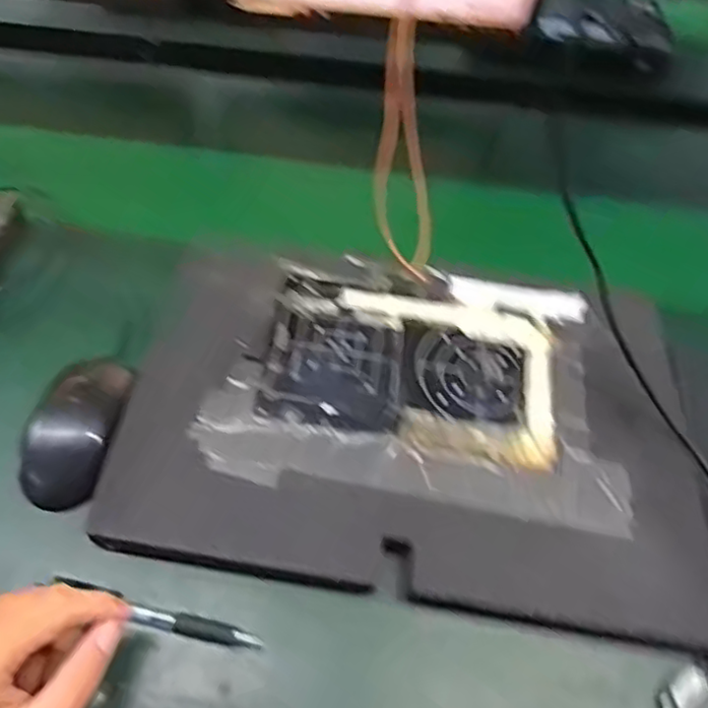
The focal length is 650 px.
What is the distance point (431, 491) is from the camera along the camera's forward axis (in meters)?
0.453

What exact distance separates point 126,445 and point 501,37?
0.633m

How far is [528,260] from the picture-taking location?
0.767 meters

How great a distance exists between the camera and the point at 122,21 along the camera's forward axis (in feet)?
2.906

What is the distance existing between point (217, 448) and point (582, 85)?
613 millimetres

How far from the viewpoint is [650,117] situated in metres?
0.745

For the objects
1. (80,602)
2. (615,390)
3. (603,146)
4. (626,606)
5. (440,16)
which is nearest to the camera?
(80,602)

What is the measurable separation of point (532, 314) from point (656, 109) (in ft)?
1.251

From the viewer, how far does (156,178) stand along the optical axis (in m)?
0.688

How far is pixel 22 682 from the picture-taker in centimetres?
35.8

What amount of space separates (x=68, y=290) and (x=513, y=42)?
0.584 meters

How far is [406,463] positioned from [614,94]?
1.792 feet

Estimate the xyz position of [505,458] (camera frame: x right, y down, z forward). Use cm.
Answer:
(10.0, 6.8, 46.5)

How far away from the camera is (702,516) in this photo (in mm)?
468

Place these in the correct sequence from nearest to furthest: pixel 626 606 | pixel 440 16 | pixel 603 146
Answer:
pixel 626 606 < pixel 440 16 < pixel 603 146

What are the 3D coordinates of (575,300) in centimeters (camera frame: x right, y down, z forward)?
(17.6, -4.6, 54.1)

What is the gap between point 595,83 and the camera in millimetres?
756

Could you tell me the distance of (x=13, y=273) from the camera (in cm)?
50.7

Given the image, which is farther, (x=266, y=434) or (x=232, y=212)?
(x=232, y=212)

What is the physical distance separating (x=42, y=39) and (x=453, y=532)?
0.766m

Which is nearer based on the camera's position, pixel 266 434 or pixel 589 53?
pixel 266 434

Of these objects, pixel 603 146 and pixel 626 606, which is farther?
pixel 603 146

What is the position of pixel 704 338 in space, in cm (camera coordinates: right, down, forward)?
(27.0, -1.5, 53.6)
